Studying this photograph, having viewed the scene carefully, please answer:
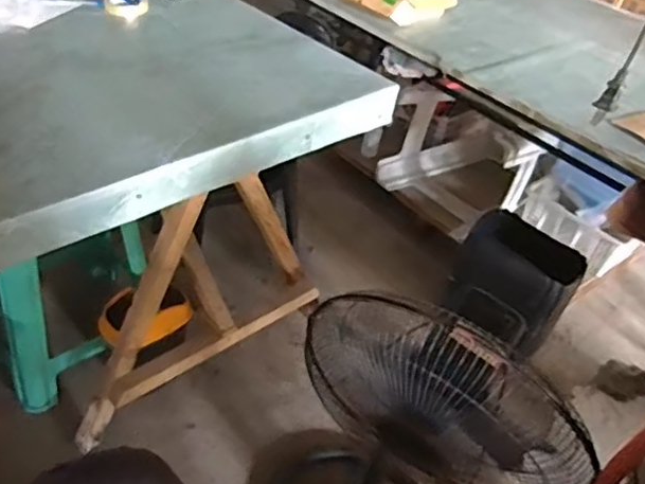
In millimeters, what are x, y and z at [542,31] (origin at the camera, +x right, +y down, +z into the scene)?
(697, -682, 2070)

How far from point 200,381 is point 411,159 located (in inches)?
44.55

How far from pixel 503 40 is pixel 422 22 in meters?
0.28

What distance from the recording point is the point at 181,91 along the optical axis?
1221 millimetres

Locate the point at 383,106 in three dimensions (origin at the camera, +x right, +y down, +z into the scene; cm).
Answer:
(12.3, -28.6, 131.1)

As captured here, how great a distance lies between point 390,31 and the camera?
5.956 feet

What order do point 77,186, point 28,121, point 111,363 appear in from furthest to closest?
point 111,363 → point 28,121 → point 77,186

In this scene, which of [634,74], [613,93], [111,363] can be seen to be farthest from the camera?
[634,74]

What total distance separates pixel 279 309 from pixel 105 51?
30.75 inches

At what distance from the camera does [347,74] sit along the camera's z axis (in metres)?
1.27

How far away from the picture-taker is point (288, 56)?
139.1cm

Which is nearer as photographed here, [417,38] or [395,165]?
[417,38]

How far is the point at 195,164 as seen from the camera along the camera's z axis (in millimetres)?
1021

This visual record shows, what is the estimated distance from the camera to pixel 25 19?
1.30 meters

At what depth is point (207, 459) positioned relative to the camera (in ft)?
4.85

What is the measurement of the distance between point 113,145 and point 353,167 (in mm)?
1406

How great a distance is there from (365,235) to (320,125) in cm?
86.5

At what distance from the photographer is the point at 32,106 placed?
1.05m

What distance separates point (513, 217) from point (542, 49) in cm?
58.4

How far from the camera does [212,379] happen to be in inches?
66.35

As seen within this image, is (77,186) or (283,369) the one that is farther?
(283,369)

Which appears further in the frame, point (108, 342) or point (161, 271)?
point (108, 342)

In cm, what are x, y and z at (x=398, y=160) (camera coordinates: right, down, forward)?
(26.4, -29.7, 226.7)
